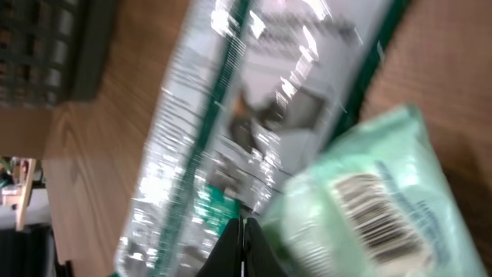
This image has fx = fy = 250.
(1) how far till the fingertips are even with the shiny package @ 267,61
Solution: 2.2 in
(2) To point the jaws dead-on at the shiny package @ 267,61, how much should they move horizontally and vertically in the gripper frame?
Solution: Right by 0.4 in / up by 2.1 in
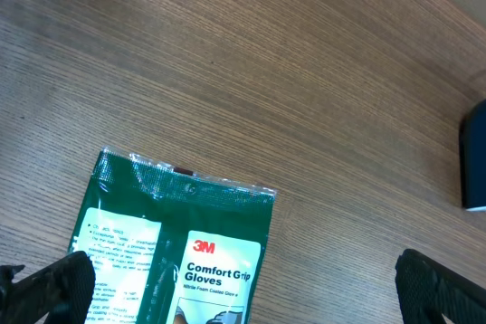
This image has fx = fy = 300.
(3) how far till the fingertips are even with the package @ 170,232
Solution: 3.8 in
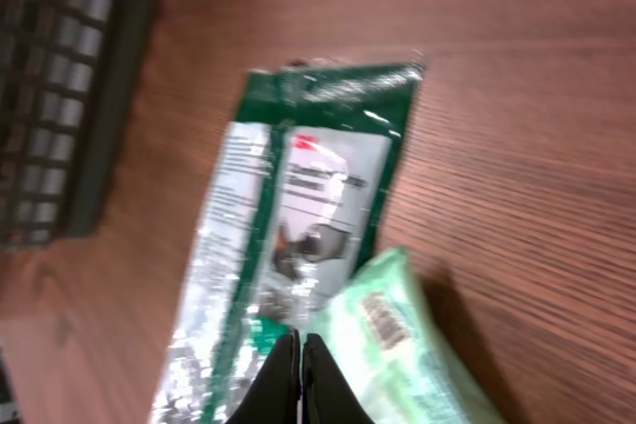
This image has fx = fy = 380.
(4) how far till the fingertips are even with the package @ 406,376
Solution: 1.4 in
